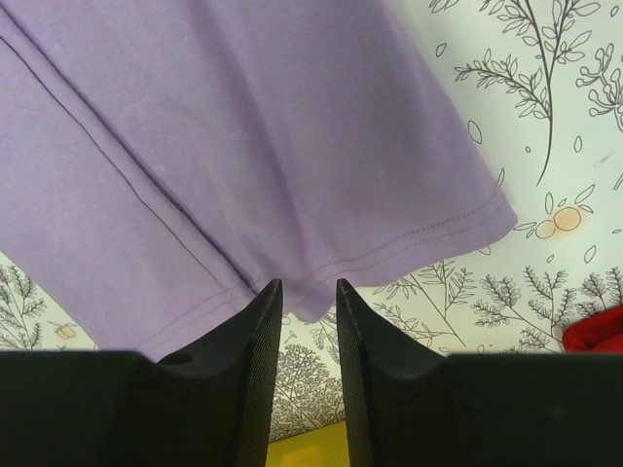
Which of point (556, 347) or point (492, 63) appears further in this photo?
point (556, 347)

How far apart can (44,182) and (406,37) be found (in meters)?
0.19

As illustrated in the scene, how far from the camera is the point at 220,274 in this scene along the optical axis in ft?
0.69

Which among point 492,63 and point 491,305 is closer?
point 492,63

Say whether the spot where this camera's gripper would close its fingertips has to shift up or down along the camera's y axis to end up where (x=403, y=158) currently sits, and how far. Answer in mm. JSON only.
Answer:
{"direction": "up", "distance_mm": 53}

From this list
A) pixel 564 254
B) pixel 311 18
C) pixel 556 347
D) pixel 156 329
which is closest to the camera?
pixel 311 18

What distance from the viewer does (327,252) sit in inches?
7.60

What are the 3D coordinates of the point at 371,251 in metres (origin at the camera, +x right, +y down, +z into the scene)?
(0.029, 0.007, 0.189)

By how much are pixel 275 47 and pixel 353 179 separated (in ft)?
0.20

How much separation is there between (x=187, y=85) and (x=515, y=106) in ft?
0.45

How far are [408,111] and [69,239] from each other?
190 mm

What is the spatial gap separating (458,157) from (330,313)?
0.11m

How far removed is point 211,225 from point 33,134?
0.309ft

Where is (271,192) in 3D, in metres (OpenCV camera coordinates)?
(-0.018, -0.021, 0.173)

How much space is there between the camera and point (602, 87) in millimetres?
147

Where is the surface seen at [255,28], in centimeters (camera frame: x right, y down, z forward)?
(-2.2, -8.1, 14.7)

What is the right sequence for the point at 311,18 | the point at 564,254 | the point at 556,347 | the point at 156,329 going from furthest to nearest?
the point at 156,329, the point at 556,347, the point at 564,254, the point at 311,18

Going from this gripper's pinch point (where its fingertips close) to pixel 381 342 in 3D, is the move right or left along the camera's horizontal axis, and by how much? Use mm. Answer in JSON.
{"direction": "right", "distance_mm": 17}

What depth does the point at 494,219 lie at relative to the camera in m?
0.17

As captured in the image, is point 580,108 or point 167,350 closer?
point 580,108

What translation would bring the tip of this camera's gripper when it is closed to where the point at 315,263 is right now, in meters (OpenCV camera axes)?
(0.003, -0.006, 0.048)

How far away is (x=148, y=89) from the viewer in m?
0.17

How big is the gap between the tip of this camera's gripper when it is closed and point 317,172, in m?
0.05

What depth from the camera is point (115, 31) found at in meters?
0.15

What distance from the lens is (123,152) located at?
181mm

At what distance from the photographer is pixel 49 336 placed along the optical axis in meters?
0.25

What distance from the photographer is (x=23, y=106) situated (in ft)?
0.57
